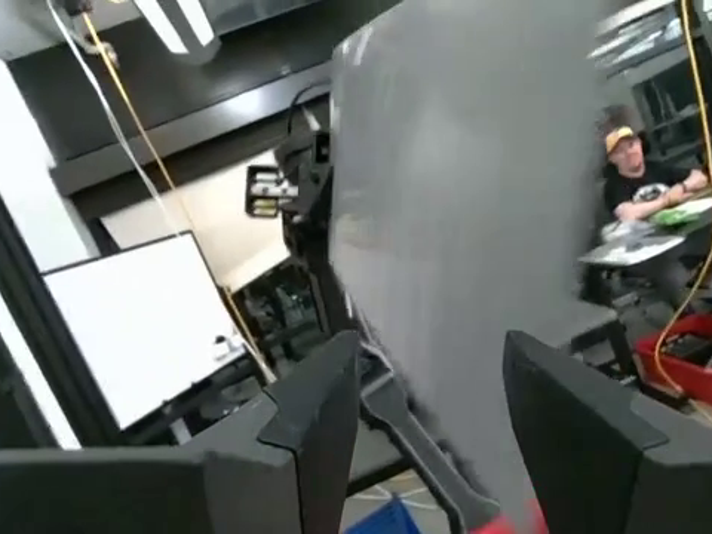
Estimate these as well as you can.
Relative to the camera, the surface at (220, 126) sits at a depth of 3.15 m.
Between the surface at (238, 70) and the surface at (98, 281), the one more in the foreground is the surface at (98, 281).
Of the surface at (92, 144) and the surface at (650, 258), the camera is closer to the surface at (650, 258).
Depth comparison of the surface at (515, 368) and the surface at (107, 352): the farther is the surface at (107, 352).
